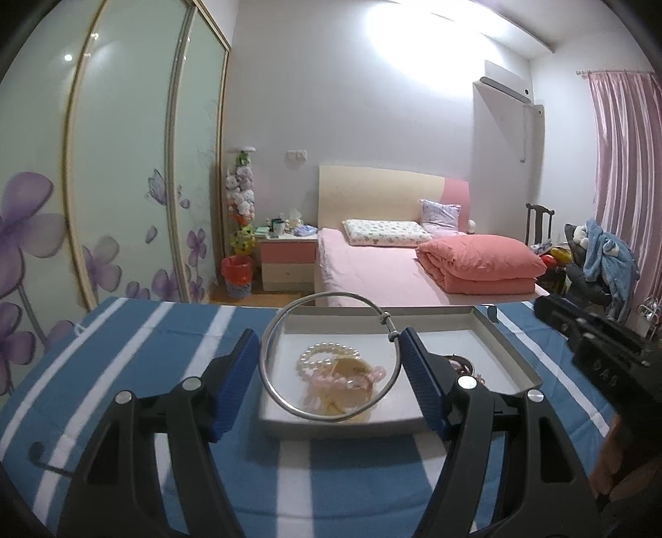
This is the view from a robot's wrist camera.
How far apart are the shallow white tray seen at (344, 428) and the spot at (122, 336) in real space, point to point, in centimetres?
about 37.4 cm
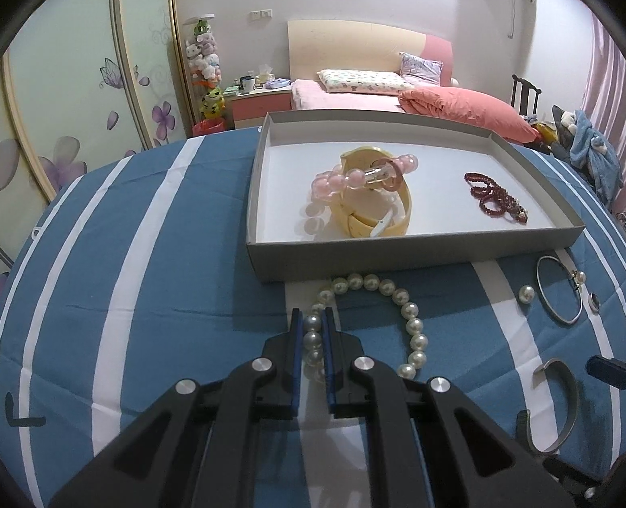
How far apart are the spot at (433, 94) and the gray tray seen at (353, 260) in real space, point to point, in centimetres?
about 127.5 cm
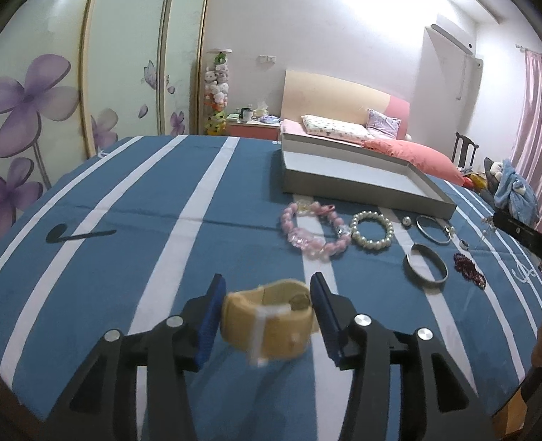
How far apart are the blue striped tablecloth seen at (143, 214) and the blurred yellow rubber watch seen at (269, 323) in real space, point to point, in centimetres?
about 20.5 cm
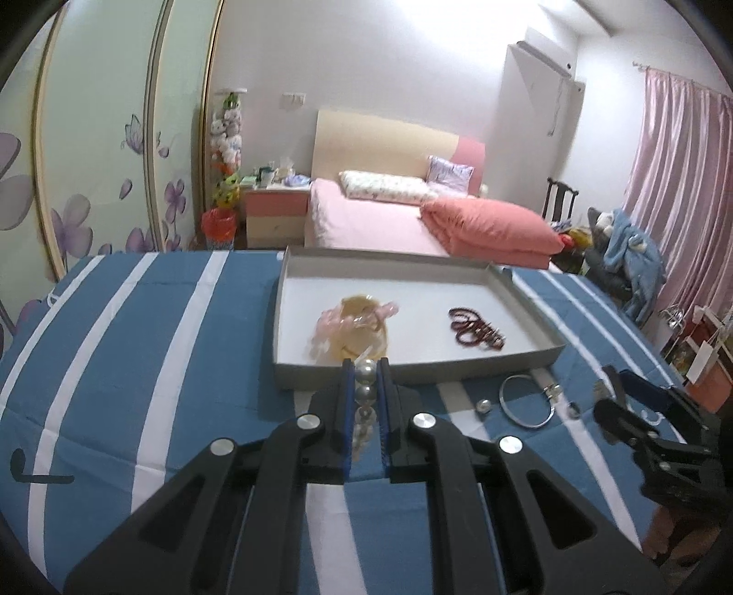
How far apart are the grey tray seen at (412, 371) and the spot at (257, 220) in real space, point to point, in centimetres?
about 188.4 cm
